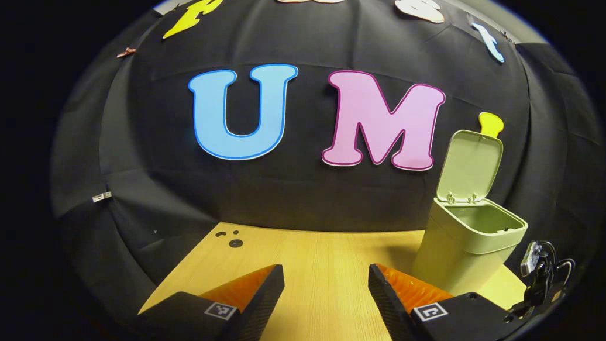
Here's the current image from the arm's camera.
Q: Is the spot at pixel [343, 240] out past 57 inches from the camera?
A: no
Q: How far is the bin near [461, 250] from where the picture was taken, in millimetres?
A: About 204 millimetres from the camera.
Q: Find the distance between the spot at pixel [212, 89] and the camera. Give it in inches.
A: That's 18.1 inches.
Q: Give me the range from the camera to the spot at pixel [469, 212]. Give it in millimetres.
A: Maybe 346 millimetres.
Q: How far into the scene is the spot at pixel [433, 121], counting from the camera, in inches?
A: Maybe 17.8 inches.
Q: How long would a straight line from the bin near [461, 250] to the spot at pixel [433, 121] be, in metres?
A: Close to 0.429 metres.
